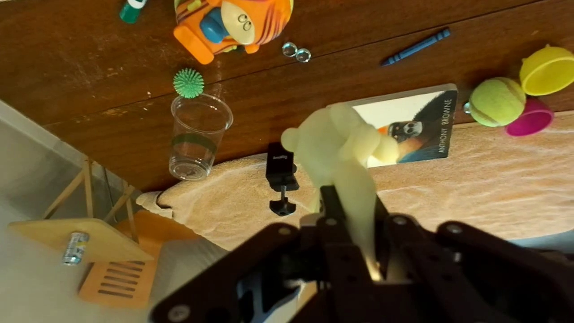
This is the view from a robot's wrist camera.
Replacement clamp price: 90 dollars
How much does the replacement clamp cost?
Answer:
The replacement clamp costs 90 dollars.
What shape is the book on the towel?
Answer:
The book is rectangular.
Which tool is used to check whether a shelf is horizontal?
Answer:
A spirit level
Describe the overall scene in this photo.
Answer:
A dark wooden surface with a tan towel along one side is seen from above, with toys, cups, a book and other small items scattered on it. A dark gripper reaches in from the bottom edge, with a pale, soft-looking object at its tip. Part of a lighter floor with wooden furniture shows at the lower left.
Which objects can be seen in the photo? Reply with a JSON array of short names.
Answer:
["orange toy figure", "green spiky ball", "clear plastic cup", "black clamp", "book", "blue crayon", "tennis ball", "yellow cup", "pink cup", "tan towel", "pale soft-looking object", "dark gripper", "two small clear shiny pieces", "can"]
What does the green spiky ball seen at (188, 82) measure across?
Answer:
Approx. 4.0 cm.
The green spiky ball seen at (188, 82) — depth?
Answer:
Approx. 42.7 cm.
